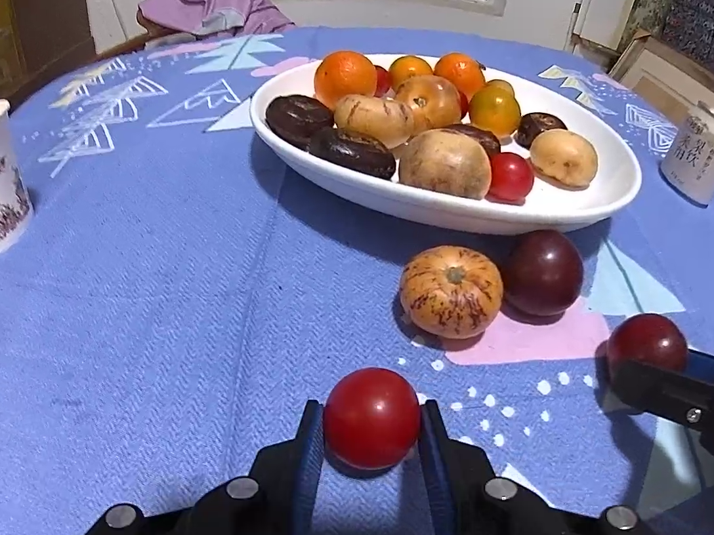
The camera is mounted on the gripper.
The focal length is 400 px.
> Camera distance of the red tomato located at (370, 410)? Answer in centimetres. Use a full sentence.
In this image, the depth of the red tomato located at (370, 410) is roughly 10.8 cm.
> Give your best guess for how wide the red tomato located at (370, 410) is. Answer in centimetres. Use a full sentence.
The span of the red tomato located at (370, 410) from edge to edge is 2.8 cm.
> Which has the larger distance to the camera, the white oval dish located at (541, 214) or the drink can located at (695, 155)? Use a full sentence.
In this photo, of the white oval dish located at (541, 214) and the drink can located at (695, 155), the more distant one is the drink can.
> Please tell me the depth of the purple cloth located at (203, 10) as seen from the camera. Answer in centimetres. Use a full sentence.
Looking through the camera, the purple cloth located at (203, 10) is about 73.8 cm away.
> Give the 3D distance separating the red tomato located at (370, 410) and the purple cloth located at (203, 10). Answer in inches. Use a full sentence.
As the crow flies, the red tomato located at (370, 410) to the purple cloth located at (203, 10) is 43.1 in.
